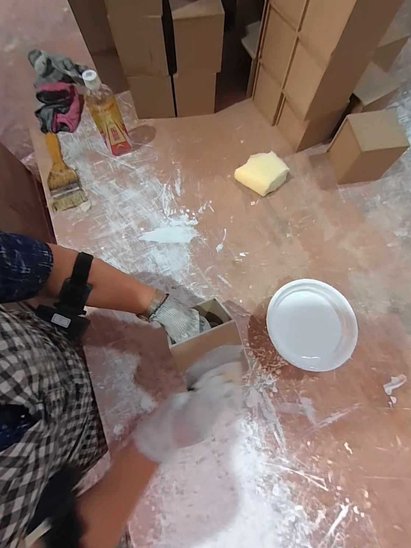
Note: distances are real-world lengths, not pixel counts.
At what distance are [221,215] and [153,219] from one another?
0.555 feet

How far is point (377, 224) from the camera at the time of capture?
583mm

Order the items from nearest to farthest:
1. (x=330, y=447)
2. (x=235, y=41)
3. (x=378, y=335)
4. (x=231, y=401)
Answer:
(x=231, y=401) → (x=330, y=447) → (x=378, y=335) → (x=235, y=41)

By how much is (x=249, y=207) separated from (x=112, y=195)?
35.5 centimetres

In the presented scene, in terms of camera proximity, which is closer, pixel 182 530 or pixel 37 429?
pixel 37 429

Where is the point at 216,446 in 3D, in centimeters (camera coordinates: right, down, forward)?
(2.1, 32.8, 45.1)

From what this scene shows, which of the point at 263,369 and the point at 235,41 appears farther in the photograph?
the point at 235,41

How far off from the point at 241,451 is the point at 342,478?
7.48 inches

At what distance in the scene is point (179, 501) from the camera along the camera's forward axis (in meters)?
0.423

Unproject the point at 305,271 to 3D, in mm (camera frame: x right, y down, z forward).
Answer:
(232, -6, 547)

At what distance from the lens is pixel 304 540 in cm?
40.7

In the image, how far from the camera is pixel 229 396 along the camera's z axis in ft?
1.243

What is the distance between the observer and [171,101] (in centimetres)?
63.9

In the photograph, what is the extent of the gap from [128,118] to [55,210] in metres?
0.346

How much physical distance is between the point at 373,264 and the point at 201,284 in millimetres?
403

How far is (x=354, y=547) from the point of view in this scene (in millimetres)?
405

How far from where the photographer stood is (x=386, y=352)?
1.634 ft

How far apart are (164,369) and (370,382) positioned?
0.423 meters

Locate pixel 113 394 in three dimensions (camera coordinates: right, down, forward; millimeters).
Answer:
(-184, 241, 472)

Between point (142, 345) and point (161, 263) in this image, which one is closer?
point (142, 345)

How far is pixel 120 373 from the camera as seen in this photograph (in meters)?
0.485

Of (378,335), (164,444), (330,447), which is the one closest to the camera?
(164,444)

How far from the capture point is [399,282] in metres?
0.539
